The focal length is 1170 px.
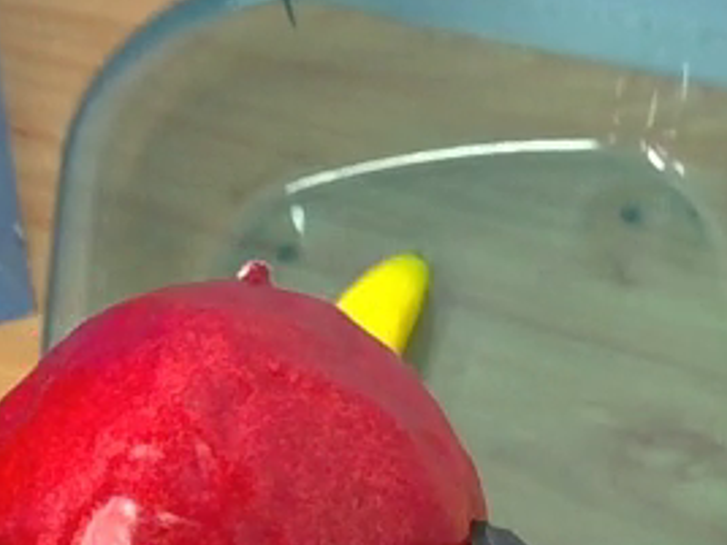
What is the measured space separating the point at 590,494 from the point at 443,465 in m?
0.267

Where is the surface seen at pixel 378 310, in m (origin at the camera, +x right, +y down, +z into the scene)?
(0.004, 0.014, 0.402)

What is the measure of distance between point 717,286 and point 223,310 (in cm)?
31.8

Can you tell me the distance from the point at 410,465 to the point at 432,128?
13.70 inches

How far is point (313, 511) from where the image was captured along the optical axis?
12.3cm

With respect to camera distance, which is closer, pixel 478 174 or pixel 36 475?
pixel 36 475

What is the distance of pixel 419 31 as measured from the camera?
1.472 ft

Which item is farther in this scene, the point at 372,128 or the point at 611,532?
the point at 372,128

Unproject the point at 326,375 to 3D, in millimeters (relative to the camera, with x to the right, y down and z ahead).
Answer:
(-4, 12, 133)

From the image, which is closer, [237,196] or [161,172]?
[161,172]

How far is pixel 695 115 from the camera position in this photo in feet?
1.500

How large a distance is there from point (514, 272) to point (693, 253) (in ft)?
0.206

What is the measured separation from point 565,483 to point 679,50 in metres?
0.161

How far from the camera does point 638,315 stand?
42.2cm

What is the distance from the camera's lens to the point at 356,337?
144 mm

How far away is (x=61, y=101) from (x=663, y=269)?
0.847ft

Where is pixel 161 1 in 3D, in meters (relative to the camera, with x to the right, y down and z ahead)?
(-0.091, -0.119, 0.526)

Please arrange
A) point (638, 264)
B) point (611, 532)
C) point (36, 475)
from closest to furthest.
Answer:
point (36, 475) → point (611, 532) → point (638, 264)

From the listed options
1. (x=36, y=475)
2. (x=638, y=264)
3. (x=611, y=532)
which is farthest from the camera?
(x=638, y=264)

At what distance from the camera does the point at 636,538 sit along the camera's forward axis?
0.381 m

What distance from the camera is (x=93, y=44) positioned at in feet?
1.696

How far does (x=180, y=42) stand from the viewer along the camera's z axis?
15.88 inches

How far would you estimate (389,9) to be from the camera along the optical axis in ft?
1.430
